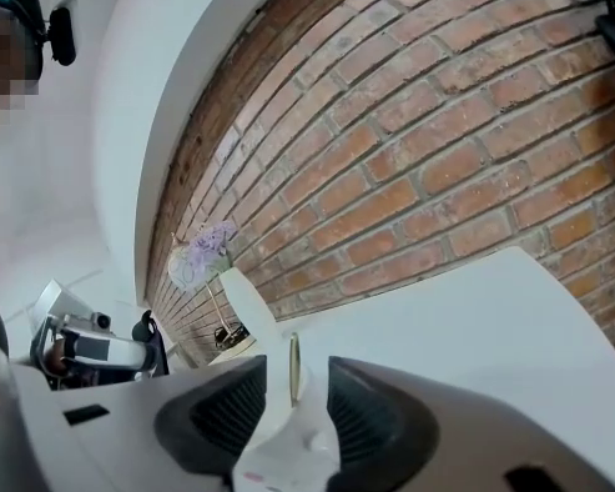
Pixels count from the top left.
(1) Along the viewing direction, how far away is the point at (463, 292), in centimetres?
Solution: 22.8
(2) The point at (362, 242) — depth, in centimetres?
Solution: 37.0
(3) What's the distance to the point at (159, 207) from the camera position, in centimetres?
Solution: 80.1
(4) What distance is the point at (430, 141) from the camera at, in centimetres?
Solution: 26.0
